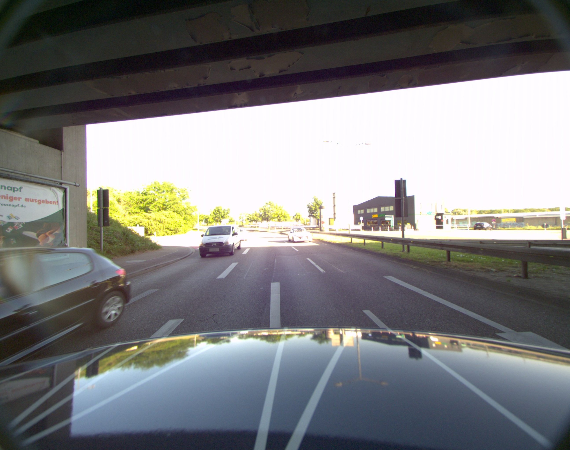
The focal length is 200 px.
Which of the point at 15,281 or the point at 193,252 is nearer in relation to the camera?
the point at 15,281

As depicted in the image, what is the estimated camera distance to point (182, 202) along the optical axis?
185ft

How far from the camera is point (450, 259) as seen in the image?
25.3 feet

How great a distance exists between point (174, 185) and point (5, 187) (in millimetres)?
57552

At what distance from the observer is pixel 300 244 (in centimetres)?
1746

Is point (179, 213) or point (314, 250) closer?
point (314, 250)

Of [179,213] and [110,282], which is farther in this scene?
[179,213]

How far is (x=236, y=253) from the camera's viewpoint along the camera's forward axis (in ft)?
44.8

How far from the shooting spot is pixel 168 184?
54743 mm

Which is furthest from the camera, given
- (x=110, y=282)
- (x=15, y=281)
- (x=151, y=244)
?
(x=151, y=244)

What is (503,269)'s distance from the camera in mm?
5997

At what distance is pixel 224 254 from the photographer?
11286mm

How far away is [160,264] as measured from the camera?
940cm

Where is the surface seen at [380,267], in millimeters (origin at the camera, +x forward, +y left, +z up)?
(7637, -3606, -1526)

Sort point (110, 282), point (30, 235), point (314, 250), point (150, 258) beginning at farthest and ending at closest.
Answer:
point (314, 250), point (150, 258), point (30, 235), point (110, 282)

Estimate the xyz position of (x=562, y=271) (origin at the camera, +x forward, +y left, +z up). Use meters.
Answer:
(3.73, -5.15, -0.82)

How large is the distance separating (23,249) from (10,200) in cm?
156

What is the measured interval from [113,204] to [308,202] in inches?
1792

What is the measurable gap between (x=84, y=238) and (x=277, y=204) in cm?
4457

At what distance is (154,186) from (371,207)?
5647cm

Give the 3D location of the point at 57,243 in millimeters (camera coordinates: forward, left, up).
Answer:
(7238, 8267, -574)

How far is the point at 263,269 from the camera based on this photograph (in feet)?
26.1

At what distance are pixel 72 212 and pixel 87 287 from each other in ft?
24.4
